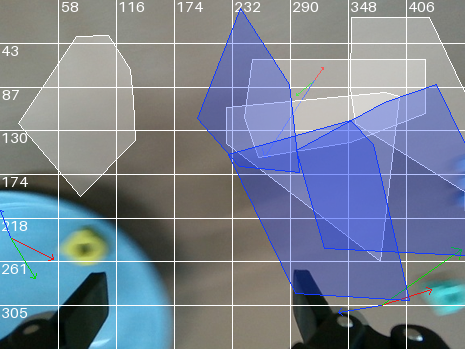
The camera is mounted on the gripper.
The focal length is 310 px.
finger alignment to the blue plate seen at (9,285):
Left by 14.8 cm, down by 3.9 cm.
